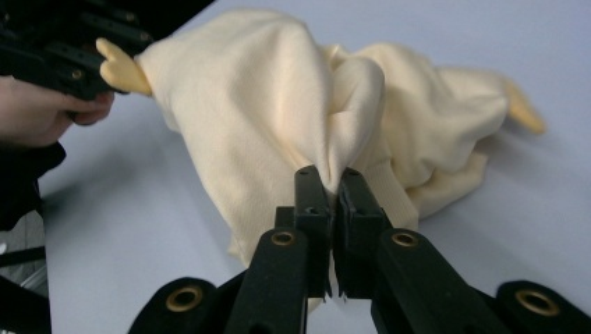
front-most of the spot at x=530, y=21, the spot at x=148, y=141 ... the spot at x=530, y=21
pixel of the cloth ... x=279, y=105
